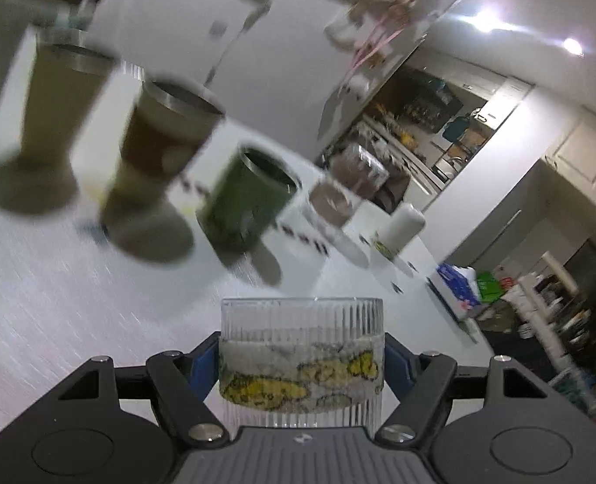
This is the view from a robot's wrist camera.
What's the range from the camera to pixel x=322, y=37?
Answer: 1053 millimetres.
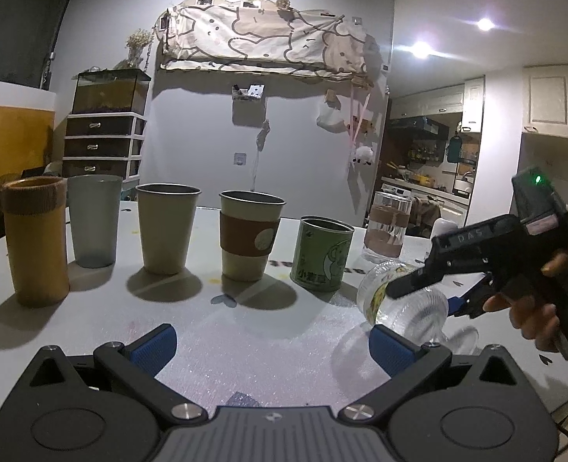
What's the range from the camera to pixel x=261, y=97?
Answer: 1228 millimetres.
